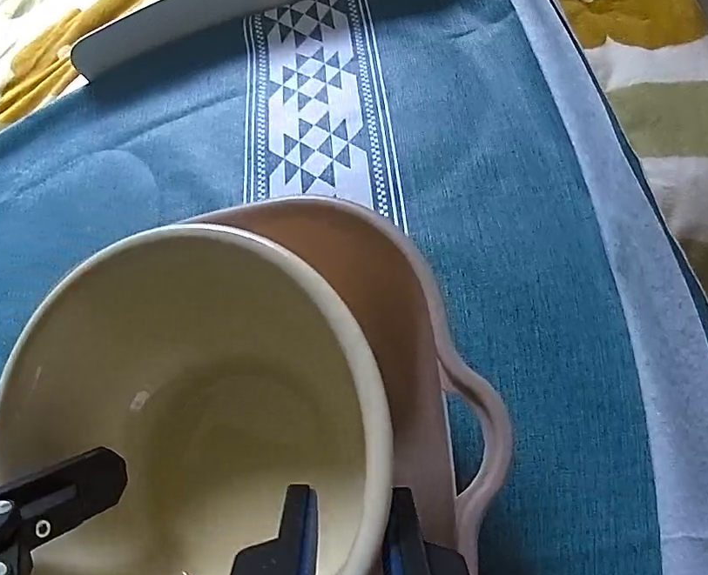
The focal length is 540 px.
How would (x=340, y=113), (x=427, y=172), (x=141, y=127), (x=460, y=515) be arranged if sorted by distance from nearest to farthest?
(x=460, y=515) < (x=427, y=172) < (x=340, y=113) < (x=141, y=127)

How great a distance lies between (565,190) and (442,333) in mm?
107

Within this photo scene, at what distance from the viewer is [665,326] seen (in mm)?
144

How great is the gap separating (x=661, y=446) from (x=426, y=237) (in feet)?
0.378

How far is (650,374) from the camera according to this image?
16.2 cm

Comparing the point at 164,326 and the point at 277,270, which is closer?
the point at 277,270

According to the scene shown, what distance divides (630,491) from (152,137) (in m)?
0.277

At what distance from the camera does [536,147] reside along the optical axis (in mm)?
207

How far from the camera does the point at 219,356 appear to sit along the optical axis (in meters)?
0.150

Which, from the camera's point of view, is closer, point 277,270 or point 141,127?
point 277,270

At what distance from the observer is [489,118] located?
0.714ft

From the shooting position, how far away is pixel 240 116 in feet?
0.841

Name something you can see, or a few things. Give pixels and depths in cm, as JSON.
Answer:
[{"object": "pink dish", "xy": [413, 315], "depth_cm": 12.8}]

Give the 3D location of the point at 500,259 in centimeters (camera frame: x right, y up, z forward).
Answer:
(5.4, 1.1, 19.3)

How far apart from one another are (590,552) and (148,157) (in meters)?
0.270

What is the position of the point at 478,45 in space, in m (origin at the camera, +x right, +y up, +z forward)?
(0.059, 0.117, 0.233)

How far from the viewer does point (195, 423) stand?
156 mm

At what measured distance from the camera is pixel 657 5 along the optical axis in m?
0.413
